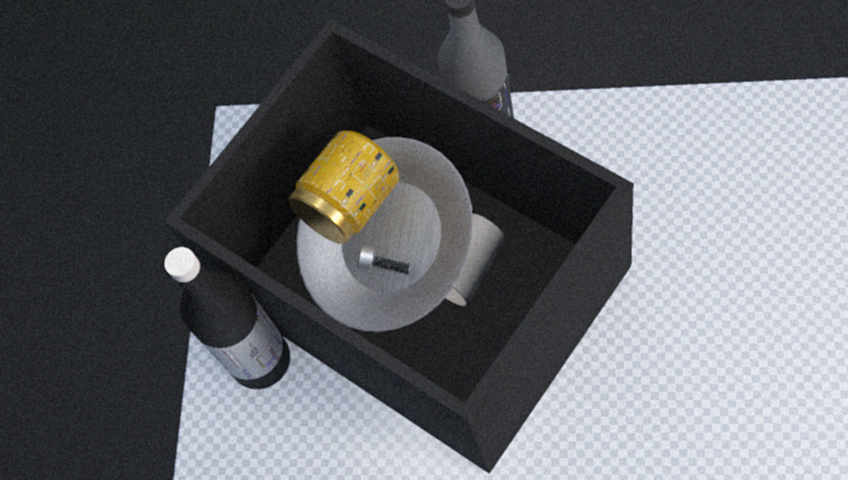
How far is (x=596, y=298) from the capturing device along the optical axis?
1.393 metres

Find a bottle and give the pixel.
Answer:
[229, 322]

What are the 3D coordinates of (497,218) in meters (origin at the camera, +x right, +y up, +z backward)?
(0.090, 0.026, -1.512)

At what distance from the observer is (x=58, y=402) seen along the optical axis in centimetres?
227.5

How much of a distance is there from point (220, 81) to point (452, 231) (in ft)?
4.164

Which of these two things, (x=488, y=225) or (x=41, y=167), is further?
(x=41, y=167)

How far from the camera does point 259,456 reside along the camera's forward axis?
143.4cm

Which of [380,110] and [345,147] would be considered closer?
[345,147]

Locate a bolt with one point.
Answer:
(371,260)

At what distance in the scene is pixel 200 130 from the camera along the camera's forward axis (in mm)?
2473

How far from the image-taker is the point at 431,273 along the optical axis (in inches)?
54.06

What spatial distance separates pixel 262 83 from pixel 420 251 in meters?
1.203

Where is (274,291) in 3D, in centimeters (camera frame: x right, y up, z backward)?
(-15.4, -5.3, -127.4)

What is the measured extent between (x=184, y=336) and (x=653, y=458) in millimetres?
1162

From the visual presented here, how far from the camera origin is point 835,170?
147.7 centimetres

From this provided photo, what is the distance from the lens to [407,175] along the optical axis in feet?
4.630

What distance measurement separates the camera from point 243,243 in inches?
57.96

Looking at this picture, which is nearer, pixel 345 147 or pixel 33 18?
pixel 345 147

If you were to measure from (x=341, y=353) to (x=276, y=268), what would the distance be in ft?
0.788
